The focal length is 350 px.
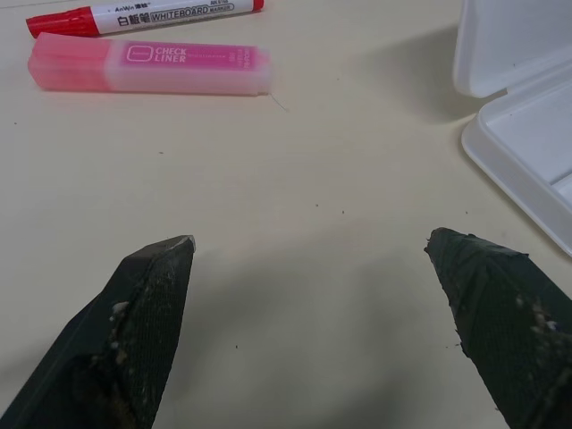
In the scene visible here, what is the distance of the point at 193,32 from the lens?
0.612 feet

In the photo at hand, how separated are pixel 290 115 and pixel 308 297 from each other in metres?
0.087

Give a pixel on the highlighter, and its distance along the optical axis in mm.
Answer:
(147,67), 157 mm

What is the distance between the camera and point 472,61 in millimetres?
150

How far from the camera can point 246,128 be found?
159mm

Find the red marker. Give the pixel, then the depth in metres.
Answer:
(144, 14), 0.180 metres

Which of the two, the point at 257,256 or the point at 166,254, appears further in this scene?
the point at 257,256

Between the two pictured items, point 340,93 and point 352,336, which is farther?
point 340,93

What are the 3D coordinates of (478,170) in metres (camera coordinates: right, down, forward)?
(0.088, -0.021, 0.160)

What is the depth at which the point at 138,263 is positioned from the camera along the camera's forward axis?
75mm

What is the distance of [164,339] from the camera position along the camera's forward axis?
3.08 inches

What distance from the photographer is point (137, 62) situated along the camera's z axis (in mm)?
156

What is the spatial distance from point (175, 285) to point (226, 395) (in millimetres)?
40

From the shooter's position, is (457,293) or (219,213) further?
(219,213)

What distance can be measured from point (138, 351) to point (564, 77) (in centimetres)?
24.0

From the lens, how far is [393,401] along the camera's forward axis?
0.344 feet

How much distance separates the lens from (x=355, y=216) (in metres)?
0.140

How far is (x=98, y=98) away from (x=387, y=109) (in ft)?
0.445

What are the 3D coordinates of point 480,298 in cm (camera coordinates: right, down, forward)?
(4.3, 1.8, 7.7)
